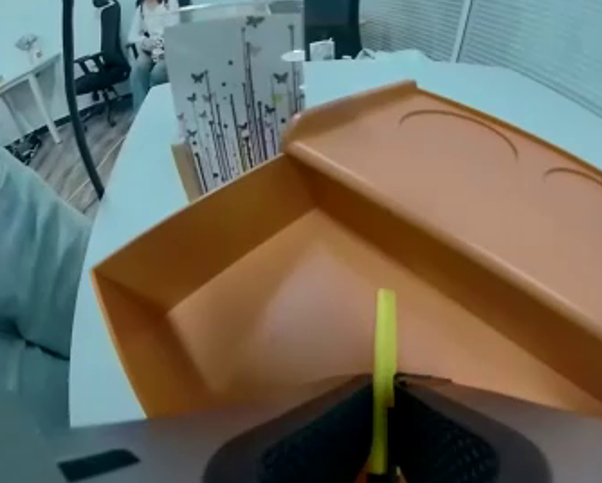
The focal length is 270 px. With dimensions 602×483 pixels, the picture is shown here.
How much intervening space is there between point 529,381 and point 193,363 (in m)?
0.181

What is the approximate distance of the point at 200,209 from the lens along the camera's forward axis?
0.143 m

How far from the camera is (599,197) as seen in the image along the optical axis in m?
0.105

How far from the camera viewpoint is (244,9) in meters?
0.151

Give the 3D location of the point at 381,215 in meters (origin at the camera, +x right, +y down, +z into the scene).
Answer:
(0.040, -0.013, 0.132)

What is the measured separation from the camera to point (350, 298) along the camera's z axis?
0.154 meters

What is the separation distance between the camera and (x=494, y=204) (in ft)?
0.366

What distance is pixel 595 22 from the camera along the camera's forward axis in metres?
0.318

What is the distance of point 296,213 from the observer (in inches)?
7.65

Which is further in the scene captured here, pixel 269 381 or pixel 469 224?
pixel 269 381

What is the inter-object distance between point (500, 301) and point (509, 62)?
1031 millimetres

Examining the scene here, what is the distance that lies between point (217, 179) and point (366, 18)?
1892 millimetres

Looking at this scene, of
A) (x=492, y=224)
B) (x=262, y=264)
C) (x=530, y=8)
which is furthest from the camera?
(x=530, y=8)

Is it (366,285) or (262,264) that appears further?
(262,264)

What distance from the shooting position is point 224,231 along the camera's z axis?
0.162 m

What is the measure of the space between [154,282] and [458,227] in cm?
15.7

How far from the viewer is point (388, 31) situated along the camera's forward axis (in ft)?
4.135

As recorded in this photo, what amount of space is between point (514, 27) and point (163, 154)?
1.063 meters

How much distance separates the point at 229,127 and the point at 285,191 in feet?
0.220

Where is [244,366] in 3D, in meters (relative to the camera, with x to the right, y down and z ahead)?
(-0.032, 0.065, 0.139)

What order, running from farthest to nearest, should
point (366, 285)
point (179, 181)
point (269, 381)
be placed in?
point (179, 181) → point (366, 285) → point (269, 381)

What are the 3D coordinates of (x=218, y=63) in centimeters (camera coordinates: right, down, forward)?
(-6.0, -11.5, 16.7)

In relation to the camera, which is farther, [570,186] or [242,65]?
[242,65]
